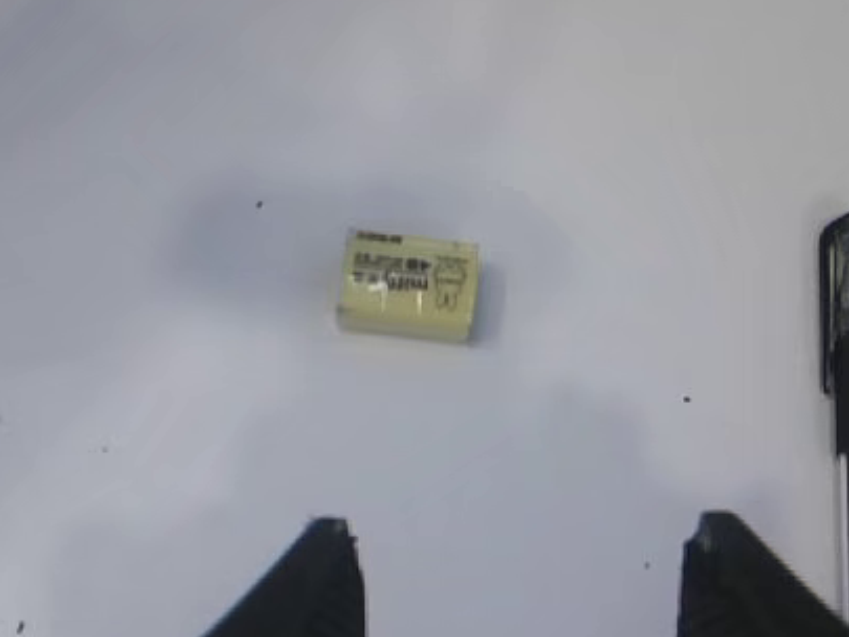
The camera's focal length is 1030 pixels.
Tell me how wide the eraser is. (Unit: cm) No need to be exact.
3 centimeters.
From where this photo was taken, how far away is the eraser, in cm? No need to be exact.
24 centimeters.
